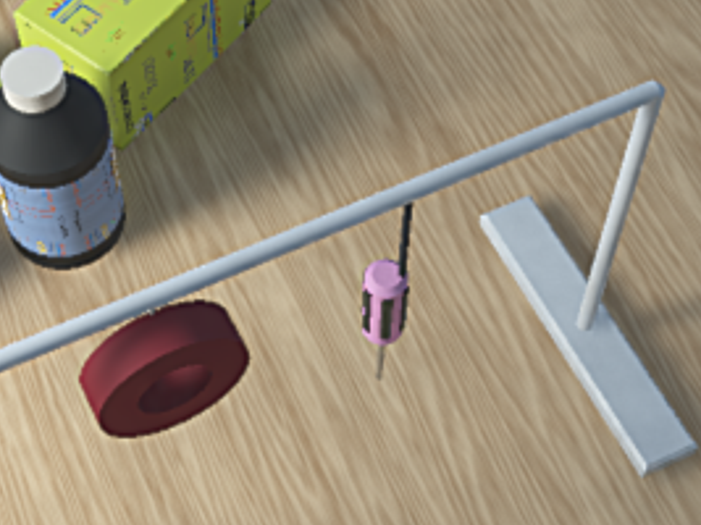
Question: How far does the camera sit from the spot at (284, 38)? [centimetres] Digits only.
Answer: 94.0

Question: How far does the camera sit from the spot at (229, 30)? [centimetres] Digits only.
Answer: 92.5

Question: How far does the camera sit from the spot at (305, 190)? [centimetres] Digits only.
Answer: 88.8

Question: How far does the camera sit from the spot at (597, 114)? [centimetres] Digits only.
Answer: 65.1

